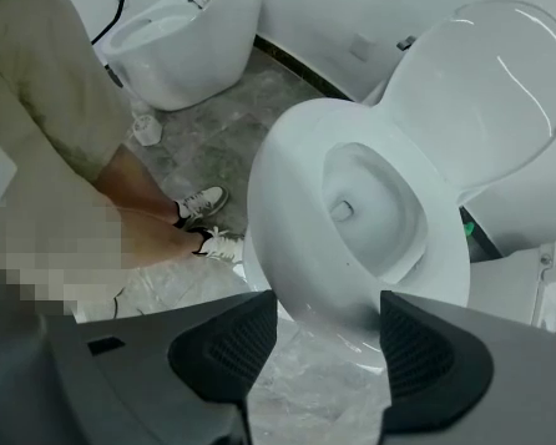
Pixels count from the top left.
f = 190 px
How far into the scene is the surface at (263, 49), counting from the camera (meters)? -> about 0.914 m
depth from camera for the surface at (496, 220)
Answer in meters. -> about 0.543 m
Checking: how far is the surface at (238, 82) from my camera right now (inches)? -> about 34.5 in
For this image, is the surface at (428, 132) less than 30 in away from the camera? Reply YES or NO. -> YES
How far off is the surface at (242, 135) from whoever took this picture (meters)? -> about 0.817 m
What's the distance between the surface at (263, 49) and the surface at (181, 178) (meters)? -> about 0.944 m
